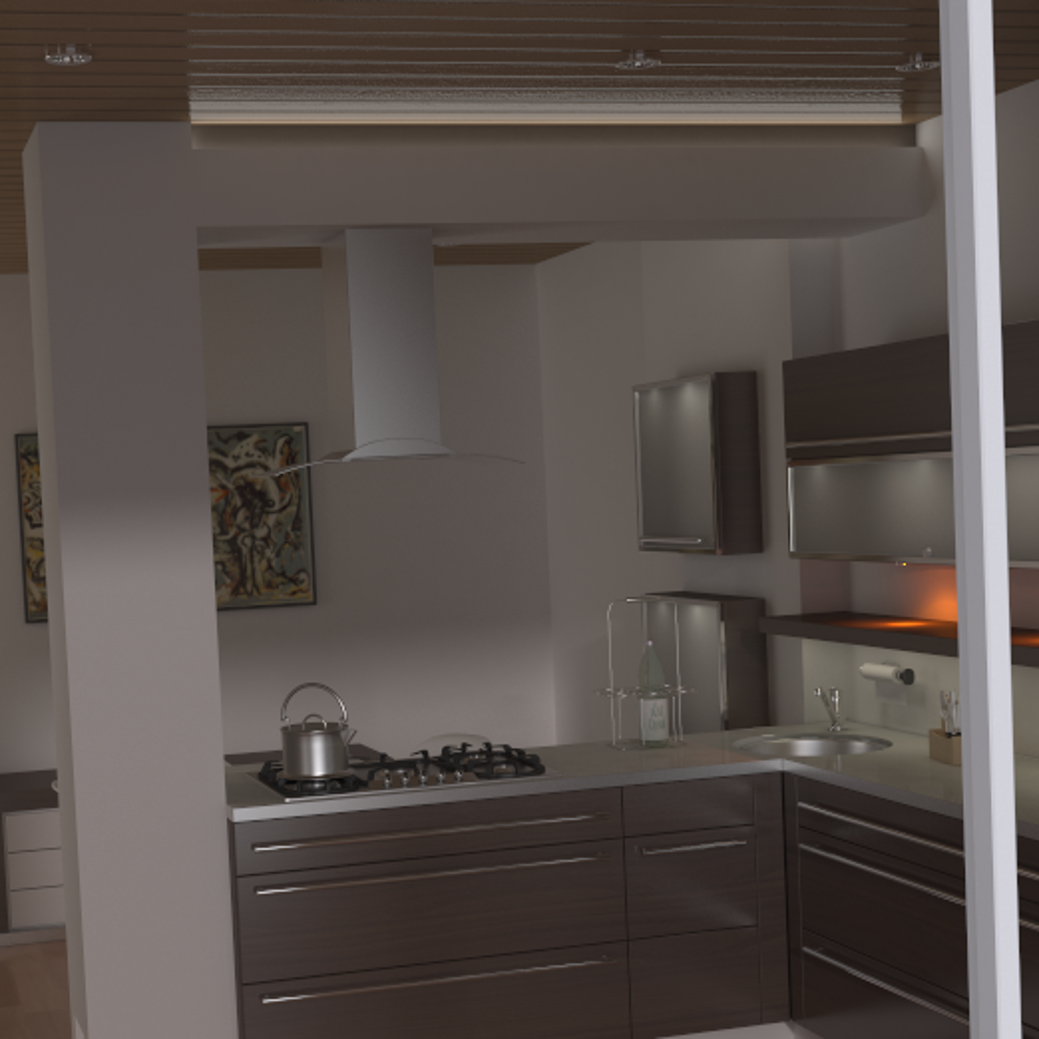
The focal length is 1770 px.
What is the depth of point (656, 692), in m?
5.26
